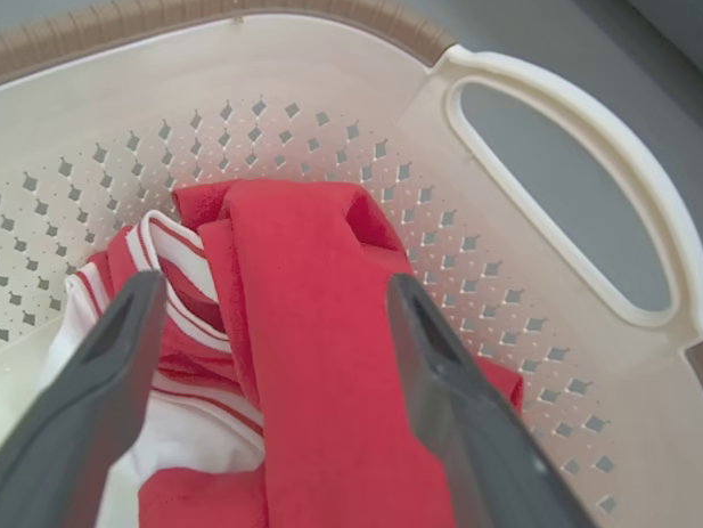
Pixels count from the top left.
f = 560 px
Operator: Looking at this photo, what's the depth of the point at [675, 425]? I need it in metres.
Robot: 0.181 m
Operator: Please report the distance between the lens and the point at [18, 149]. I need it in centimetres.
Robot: 15.9 cm
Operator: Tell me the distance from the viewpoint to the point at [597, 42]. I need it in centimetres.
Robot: 45.9 cm
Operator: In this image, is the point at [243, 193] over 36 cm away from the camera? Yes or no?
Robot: no
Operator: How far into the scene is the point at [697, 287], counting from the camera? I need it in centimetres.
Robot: 17.1 cm
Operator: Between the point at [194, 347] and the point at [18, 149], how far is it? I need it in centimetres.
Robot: 9.8 cm
